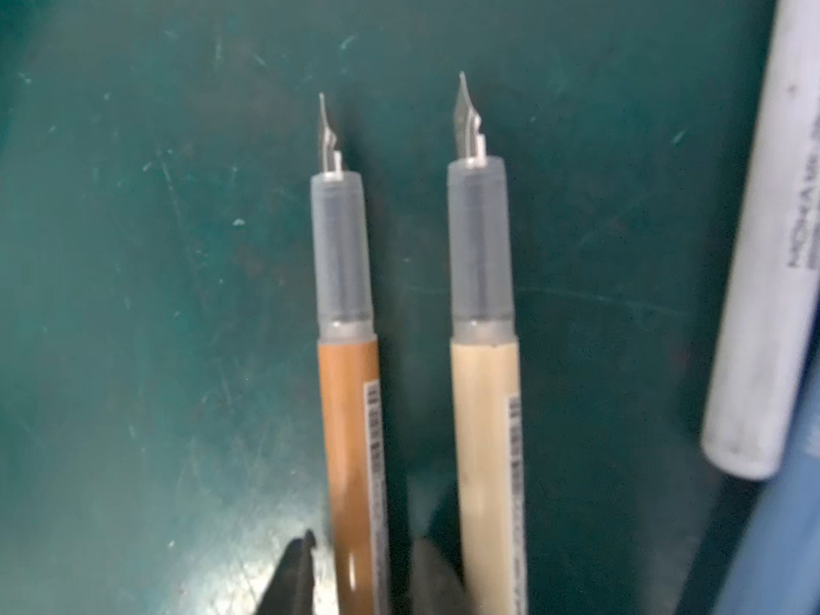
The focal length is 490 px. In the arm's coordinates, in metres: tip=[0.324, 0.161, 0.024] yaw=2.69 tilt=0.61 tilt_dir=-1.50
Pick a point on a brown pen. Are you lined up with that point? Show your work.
Brown pen: pixel (350, 442)
Spot straight below the gripper: (357, 565)
Gap right in the picture ≈ -0.001 m
Gap up in the picture ≈ 0.023 m
Picture right, in the arm's axes = (cos(yaw), sin(yaw)) = (cos(2.69), sin(2.69)) = (-0.900, 0.436)
Picture up, in the arm's axes = (-sin(yaw), cos(yaw)) = (-0.436, -0.900)
Move = gap right · picture right + gap up · picture up = -0.001 · (-0.900, 0.436) + 0.023 · (-0.436, -0.900) = (-0.009, -0.021) m
Goal = tip + move = (0.324, 0.161) + (-0.009, -0.021) = (0.315, 0.140) m
Distance to move = √((-0.009)² + (-0.021)²) = 0.023 m
Lined up (within 0.02 m)? 0.023 ≥ 0.02, so no
